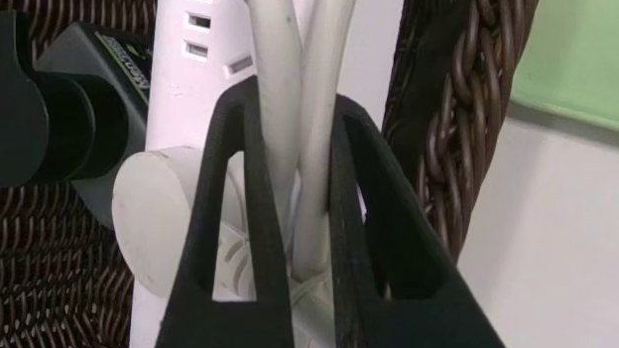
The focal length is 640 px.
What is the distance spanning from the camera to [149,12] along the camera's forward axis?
0.300 metres

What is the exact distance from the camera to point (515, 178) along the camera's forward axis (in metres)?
0.265

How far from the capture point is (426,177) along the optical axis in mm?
175

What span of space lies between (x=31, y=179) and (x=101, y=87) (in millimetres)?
38

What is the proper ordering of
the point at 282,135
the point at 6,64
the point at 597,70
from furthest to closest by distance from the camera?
1. the point at 597,70
2. the point at 6,64
3. the point at 282,135

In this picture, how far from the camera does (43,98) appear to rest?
16.3 cm

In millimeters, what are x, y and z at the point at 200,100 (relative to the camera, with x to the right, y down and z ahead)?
(-30, -20, 173)

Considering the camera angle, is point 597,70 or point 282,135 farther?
point 597,70

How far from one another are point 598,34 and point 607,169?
51 mm

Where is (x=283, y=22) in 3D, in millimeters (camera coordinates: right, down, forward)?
(-6, -32, 132)

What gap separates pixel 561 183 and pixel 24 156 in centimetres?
19.7

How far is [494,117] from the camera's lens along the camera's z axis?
0.552 feet

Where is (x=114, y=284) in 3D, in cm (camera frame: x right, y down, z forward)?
(-10.1, 5.6, 32.4)

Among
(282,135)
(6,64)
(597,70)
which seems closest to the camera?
(282,135)

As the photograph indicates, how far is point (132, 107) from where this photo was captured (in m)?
0.192

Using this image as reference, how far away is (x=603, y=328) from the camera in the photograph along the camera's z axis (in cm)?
25.7

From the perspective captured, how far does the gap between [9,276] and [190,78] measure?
170 mm

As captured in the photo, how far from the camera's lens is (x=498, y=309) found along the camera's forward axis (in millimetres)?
271

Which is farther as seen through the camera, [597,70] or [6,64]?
[597,70]

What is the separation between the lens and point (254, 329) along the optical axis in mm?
100

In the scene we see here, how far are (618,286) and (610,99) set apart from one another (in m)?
0.070
